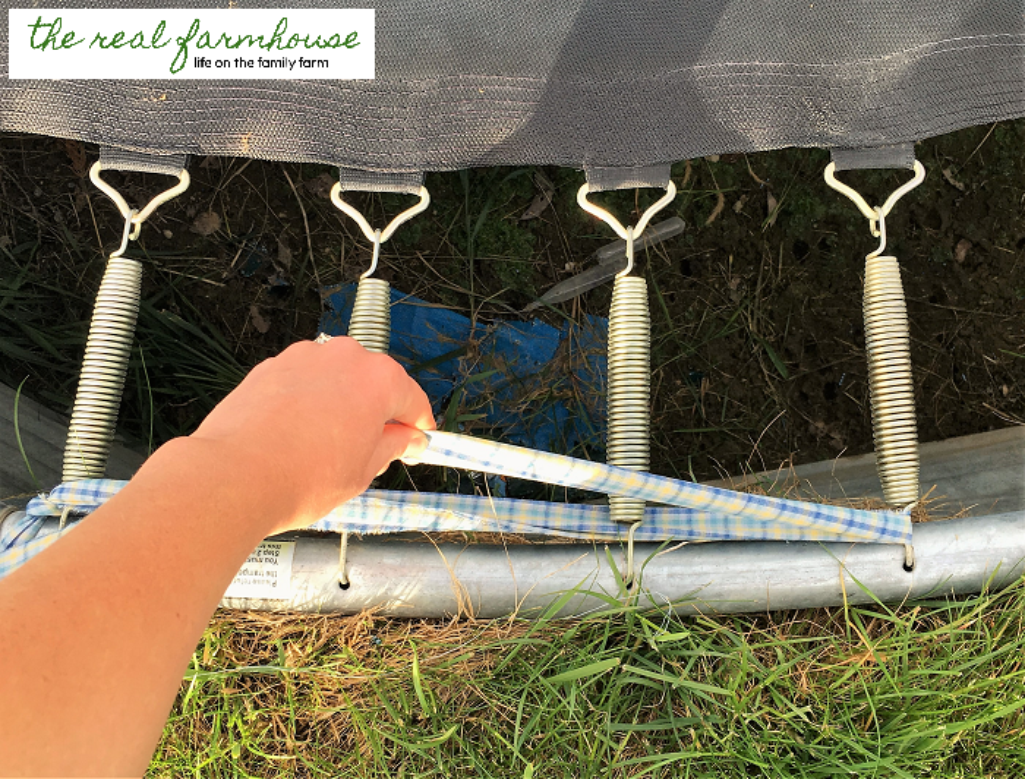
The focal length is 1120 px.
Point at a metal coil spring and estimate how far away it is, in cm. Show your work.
Location: (630, 387)
Edge pixels: (627, 522), (630, 276)
Apparent size = √((630 − 627)² + (522 − 276)²) = 246 px
Real size ≈ 13.3 cm
Distance = focal length × real size ÷ apparent size = 1120 × 13.3 ÷ 246 = 60.6 cm
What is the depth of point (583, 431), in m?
0.74
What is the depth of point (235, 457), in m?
0.42
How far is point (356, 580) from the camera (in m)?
0.60
